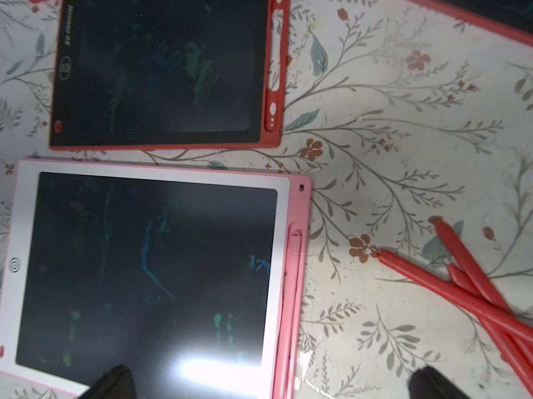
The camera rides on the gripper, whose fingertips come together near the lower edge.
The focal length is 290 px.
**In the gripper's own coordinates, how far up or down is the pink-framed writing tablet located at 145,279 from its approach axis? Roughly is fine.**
Move the gripper 6 cm down.

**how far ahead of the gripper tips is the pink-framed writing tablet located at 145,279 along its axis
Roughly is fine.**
12 cm from the fingertips.

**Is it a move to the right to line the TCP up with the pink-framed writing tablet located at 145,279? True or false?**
False.

